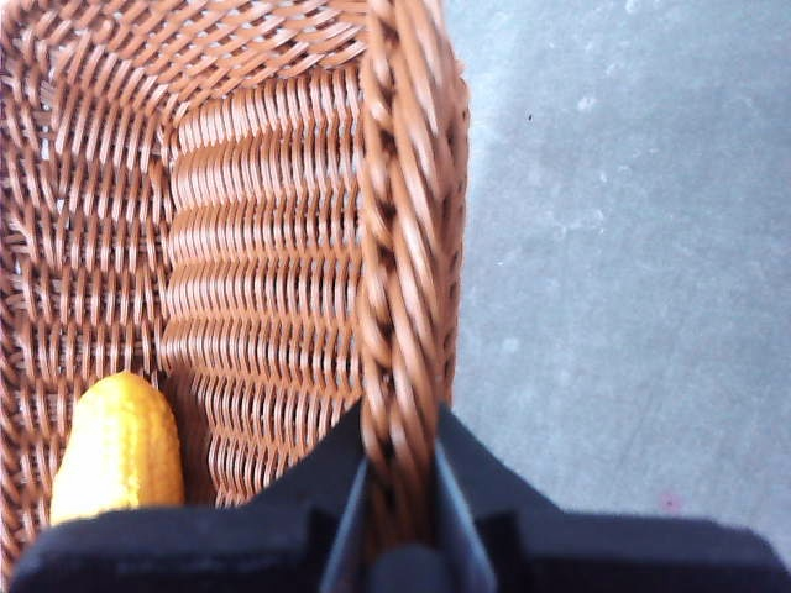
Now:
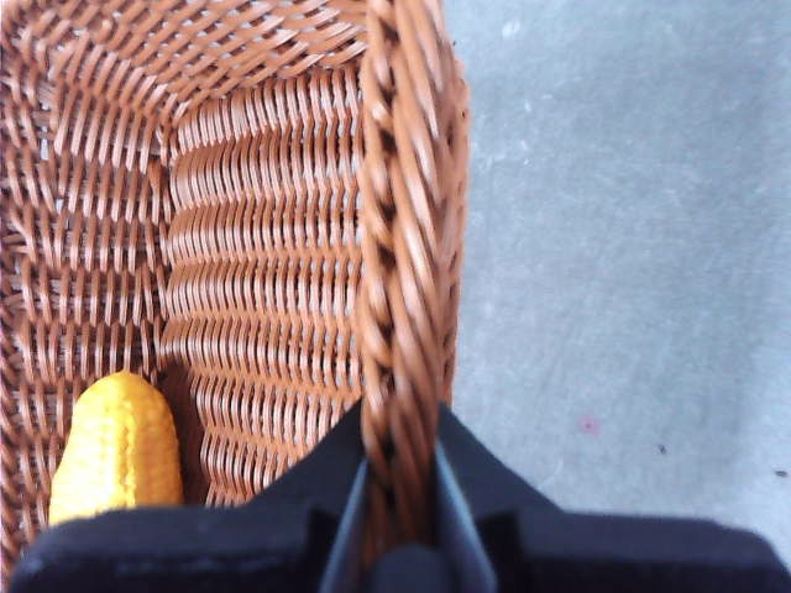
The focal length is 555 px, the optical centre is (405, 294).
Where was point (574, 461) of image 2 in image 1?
hidden
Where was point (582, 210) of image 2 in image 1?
[661, 280]
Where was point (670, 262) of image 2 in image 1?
[755, 336]
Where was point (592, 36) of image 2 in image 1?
[669, 109]
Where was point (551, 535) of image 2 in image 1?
on the gripper
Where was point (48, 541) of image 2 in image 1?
on the gripper
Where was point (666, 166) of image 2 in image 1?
[749, 238]
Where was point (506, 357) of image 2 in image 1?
[582, 426]
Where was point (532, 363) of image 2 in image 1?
[609, 434]
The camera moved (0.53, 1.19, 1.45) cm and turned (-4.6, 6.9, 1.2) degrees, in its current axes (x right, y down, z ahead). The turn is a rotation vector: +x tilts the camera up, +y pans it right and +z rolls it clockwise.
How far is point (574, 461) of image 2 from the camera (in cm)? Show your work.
Match in image 1: hidden, so can't triangulate
Depth ≈ 30.2 cm
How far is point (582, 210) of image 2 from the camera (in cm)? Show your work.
Match in image 1: (661, 280)
Lens distortion: small
With the camera's turn undone = (661, 280) rotated by (4.6, -6.9, -1.2) degrees = (584, 232)
Shift in y = 232 - 210 = 22 px
Pixels from centre = 232 - 294 = -62 px
Depth = (focal length · move down - pixels from centre · move ahead) / shift = (555 · 1.19 - (-62) · 1.45) / 22 = (660.45 - (-89.9)) / 22 = 750.35 / 22 = 34.1 cm
